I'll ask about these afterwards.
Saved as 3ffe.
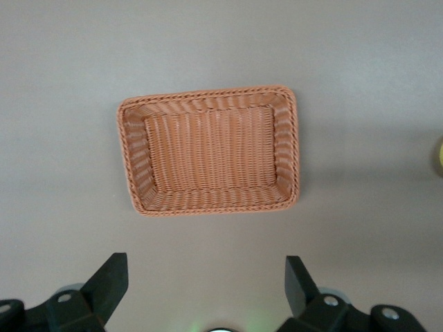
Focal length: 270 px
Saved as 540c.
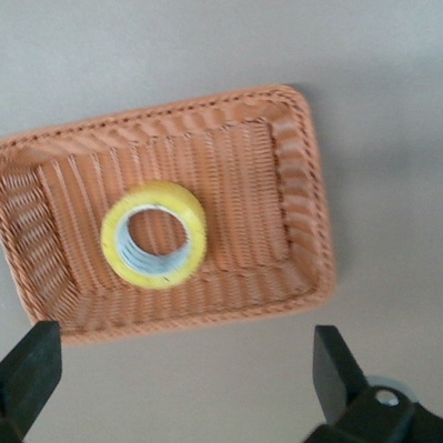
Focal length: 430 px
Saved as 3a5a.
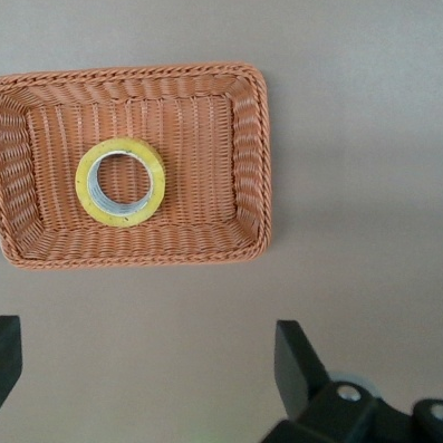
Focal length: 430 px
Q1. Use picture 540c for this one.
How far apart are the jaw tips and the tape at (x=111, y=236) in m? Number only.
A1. 0.316

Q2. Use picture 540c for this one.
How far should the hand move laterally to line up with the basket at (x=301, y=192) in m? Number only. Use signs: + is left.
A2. -0.102

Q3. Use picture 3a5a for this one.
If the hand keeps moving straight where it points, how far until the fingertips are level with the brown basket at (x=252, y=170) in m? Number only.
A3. 0.386

